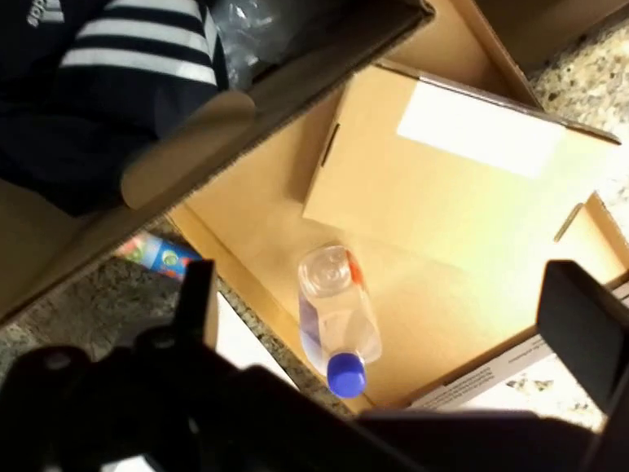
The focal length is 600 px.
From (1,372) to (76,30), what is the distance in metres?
0.331

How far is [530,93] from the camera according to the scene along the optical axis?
0.521 metres

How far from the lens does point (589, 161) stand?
1.714 ft

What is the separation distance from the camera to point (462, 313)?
26.12 inches

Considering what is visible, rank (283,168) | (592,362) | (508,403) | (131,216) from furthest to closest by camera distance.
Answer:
(508,403) → (283,168) → (131,216) → (592,362)

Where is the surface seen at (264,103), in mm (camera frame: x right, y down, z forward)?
(-32, -82, 369)

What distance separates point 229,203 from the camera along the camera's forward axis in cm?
59.4

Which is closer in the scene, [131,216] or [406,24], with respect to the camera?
[406,24]

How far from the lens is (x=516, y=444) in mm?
94

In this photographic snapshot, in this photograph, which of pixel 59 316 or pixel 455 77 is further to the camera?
pixel 59 316

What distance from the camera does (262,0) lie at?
42.0cm

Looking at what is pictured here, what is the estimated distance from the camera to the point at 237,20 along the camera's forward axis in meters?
0.426

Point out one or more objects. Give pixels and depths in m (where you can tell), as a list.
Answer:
- slim brown cardboard box (380,167): 0.543 m
- water bottle (345,323)
- shallow brown cardboard tray (438,315): 0.663 m

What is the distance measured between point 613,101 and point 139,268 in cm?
49.2

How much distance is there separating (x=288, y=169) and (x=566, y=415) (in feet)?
1.482

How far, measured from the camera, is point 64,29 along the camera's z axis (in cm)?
37.6

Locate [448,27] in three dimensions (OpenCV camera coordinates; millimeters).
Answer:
(116, -183, 530)

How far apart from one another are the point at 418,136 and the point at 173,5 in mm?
245
